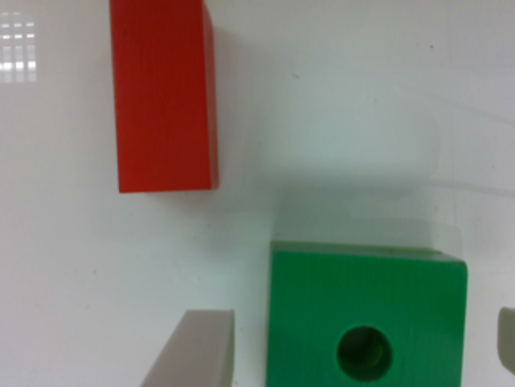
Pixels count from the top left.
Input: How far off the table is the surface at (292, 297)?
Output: approximately 2.7 cm
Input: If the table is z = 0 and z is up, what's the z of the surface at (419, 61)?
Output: approximately 0.0 cm
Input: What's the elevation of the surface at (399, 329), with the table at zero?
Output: approximately 2.8 cm
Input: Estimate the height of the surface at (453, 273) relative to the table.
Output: approximately 2.8 cm
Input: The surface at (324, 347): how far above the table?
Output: approximately 2.7 cm
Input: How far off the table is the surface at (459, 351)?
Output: approximately 2.9 cm
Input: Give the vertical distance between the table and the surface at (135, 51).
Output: approximately 2.9 cm
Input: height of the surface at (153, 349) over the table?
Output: approximately 0.0 cm
